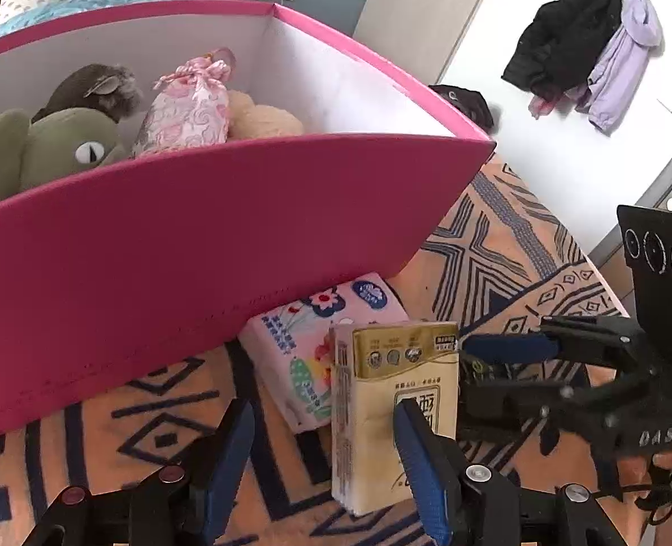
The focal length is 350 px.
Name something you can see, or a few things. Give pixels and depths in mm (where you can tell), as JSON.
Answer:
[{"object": "green plush", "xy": [11, 152]}, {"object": "pink drawstring pouch", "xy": [186, 112], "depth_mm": 180}, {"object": "pink box", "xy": [141, 259], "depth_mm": 81}, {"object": "upright beige tissue pack", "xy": [378, 401], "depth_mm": 114}, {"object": "floral tissue pack", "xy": [304, 349], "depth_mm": 136}]

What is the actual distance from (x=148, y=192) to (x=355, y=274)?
4.79 inches

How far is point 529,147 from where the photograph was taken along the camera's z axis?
1297 millimetres

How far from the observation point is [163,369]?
0.135 meters

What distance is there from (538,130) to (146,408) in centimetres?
162.2

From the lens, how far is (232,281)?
0.116 metres

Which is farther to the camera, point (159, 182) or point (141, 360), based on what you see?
point (141, 360)

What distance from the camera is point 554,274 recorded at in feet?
1.012

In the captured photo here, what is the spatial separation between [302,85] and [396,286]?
16.8 cm

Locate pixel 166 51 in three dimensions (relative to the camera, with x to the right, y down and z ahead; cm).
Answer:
(-13.0, -18.3, 21.5)

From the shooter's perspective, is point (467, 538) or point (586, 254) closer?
point (467, 538)

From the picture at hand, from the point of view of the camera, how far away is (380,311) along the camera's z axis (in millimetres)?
161

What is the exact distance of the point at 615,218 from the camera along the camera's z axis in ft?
3.382

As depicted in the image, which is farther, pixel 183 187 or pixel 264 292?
pixel 264 292

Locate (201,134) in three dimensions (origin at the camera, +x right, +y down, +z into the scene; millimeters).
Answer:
(-74, -80, 176)

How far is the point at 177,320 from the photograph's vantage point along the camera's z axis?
0.114 meters

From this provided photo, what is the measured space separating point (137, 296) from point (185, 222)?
0.029 metres

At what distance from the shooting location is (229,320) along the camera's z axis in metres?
0.138
